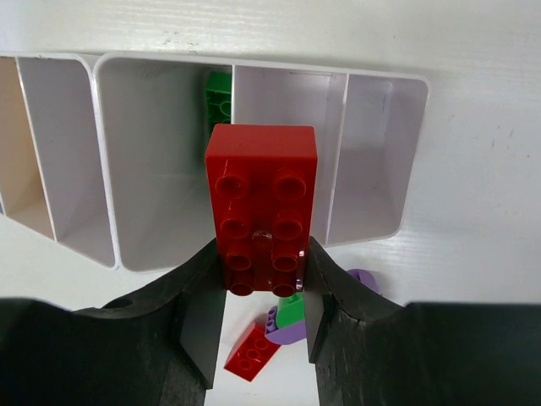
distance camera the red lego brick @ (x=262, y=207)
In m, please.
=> 0.108 m.
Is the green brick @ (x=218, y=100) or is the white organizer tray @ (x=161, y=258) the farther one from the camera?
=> The green brick.
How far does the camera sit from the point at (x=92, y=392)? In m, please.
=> 0.046 m.
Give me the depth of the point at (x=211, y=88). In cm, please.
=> 21.4 cm.
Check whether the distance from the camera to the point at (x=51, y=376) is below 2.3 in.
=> Yes.
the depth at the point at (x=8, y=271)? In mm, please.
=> 332 mm.
